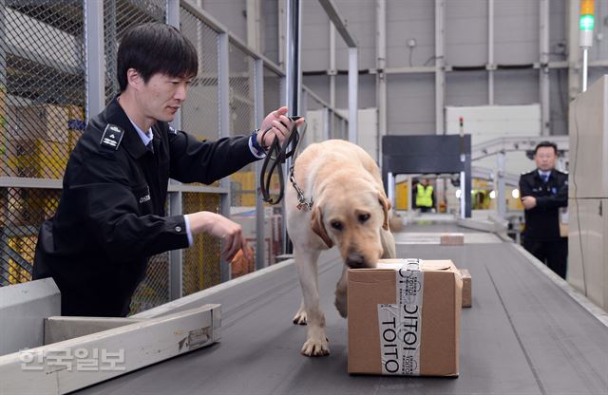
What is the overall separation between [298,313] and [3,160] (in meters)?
1.51

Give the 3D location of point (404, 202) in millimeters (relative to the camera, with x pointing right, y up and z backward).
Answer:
(2425, -126, -14461)

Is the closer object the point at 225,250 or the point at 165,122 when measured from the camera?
the point at 225,250

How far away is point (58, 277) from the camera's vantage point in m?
2.11

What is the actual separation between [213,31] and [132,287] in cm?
354

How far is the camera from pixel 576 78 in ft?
50.0

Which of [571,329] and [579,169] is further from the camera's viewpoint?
[579,169]

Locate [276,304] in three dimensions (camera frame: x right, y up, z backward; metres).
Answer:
(-0.15, -0.58, -3.26)

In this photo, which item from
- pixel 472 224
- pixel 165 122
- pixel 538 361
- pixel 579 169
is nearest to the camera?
pixel 538 361

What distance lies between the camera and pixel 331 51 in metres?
16.5

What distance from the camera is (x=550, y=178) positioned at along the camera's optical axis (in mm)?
5941

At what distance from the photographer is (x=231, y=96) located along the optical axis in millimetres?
5816

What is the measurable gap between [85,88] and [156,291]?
1.56m

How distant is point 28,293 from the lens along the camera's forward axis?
200 centimetres

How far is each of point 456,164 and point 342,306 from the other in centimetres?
752

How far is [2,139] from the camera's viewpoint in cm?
270

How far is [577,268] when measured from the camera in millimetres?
3520

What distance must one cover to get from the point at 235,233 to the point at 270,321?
119 centimetres

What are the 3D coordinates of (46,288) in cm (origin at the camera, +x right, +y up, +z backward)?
(-90, -32, -209)

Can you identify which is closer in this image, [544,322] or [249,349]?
[249,349]

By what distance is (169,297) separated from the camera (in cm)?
429

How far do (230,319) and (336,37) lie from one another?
14773 mm

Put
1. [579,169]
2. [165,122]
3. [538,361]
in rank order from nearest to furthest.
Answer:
[538,361], [165,122], [579,169]
